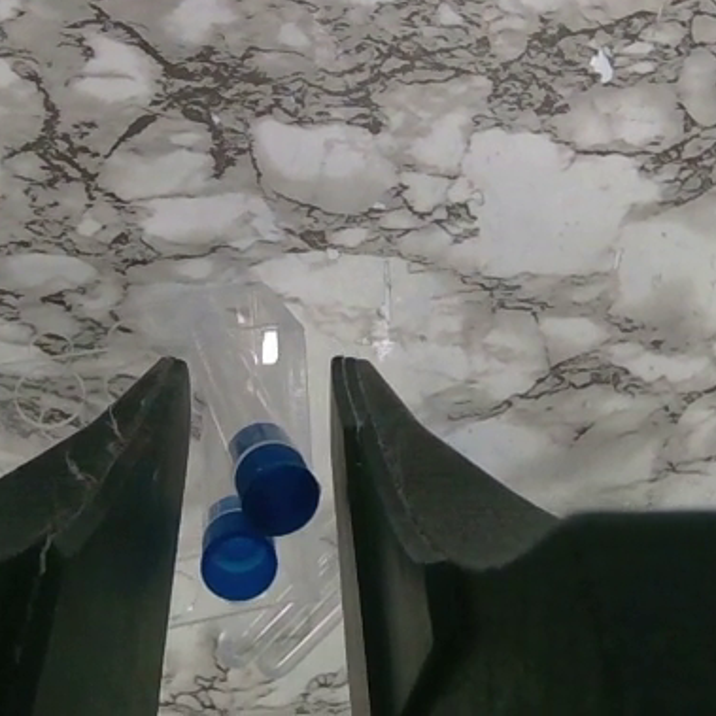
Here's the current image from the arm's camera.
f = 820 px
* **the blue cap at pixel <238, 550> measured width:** 1.1 cm.
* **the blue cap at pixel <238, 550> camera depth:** 12.2 cm.
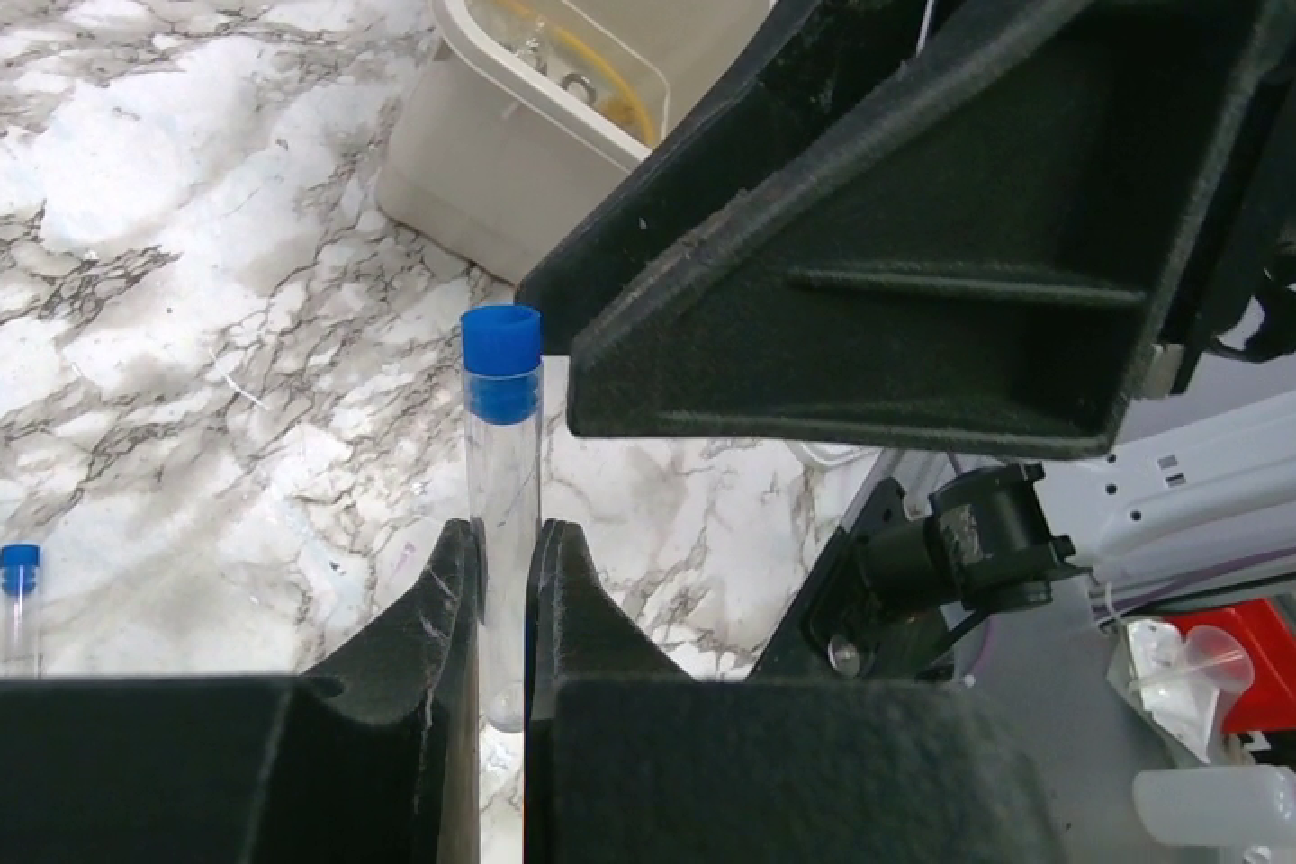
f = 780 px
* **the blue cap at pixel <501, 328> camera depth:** 11.5 cm.
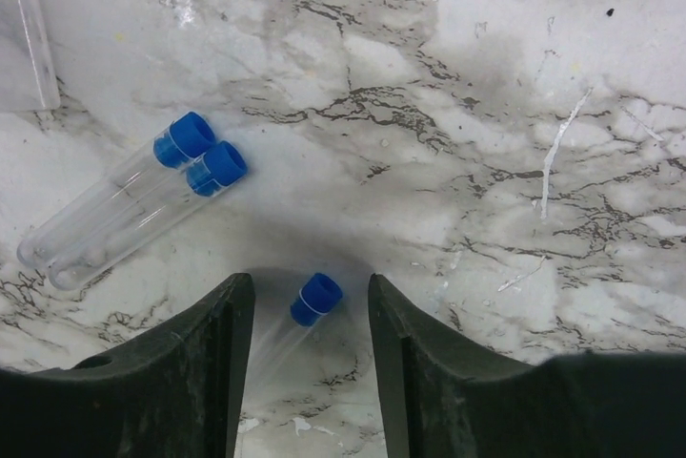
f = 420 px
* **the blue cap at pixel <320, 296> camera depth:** 14.6 cm.
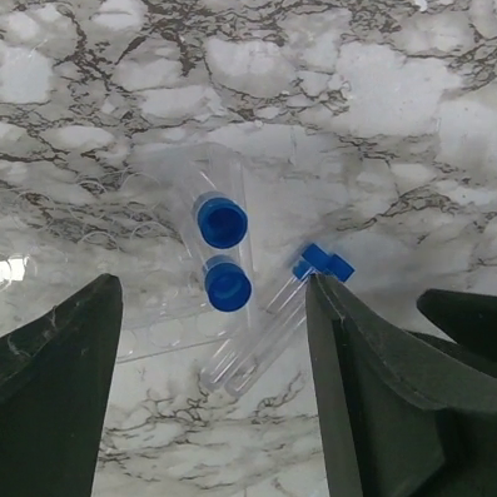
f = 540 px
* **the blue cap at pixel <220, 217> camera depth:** 14.7 cm.
